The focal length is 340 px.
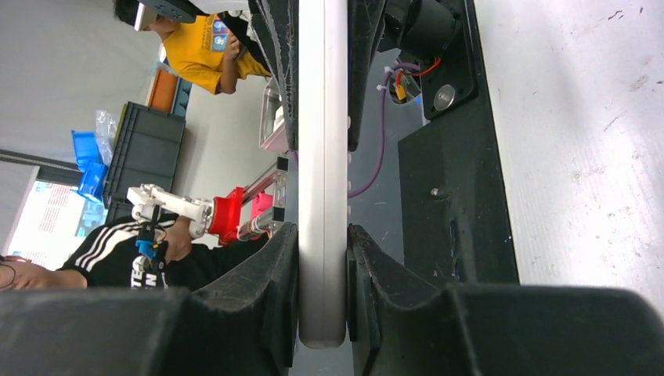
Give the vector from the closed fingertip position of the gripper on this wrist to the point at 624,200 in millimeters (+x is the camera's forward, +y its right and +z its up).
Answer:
(76, 201, 9)

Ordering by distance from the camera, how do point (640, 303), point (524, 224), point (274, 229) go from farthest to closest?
point (274, 229) > point (524, 224) > point (640, 303)

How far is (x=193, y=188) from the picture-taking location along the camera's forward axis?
237.4 cm

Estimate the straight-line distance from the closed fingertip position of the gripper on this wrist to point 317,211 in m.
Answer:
0.04

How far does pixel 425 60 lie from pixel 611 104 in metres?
0.21

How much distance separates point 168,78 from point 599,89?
2902 mm

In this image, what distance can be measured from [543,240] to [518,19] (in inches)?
8.43

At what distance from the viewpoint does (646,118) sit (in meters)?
0.23

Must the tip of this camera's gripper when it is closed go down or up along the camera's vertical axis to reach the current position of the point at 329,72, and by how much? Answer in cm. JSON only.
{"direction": "up", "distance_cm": 5.6}

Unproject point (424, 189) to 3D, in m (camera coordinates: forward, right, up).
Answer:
(0.389, 0.108, -0.003)

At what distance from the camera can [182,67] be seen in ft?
6.63

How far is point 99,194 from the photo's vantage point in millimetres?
2145

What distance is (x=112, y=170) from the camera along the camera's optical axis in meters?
2.10

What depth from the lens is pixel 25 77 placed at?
8.159ft

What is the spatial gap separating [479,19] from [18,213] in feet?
9.71

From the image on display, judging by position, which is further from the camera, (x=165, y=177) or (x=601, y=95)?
(x=165, y=177)

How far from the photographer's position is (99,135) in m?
2.27

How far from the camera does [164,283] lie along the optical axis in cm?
93.8

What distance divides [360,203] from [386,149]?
0.287 ft

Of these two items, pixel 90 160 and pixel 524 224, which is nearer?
pixel 524 224

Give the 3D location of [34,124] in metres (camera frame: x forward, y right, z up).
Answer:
(2.431, -2.140, 0.453)

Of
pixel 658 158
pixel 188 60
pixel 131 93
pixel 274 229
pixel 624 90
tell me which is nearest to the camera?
pixel 658 158

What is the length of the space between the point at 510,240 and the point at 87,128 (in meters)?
3.12

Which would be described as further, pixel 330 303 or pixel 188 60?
pixel 188 60

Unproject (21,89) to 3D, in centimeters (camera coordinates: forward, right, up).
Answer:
(245.1, -224.7, 71.3)

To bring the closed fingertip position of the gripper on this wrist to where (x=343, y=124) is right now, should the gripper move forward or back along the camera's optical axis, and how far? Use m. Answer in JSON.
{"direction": "back", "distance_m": 0.036}

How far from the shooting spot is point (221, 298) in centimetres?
6.8
